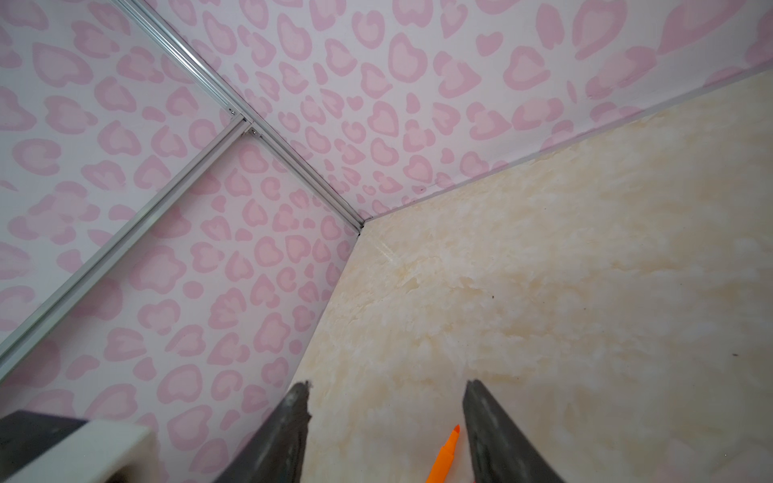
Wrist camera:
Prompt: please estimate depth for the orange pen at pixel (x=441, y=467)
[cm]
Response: Maybe 27.9 centimetres.

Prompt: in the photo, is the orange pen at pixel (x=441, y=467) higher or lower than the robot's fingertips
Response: The orange pen at pixel (x=441, y=467) is lower in the photo.

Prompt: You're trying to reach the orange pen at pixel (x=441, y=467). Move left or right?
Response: That's right.

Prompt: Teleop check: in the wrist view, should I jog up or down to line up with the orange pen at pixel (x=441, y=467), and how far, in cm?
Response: Approximately 23.2 centimetres down.

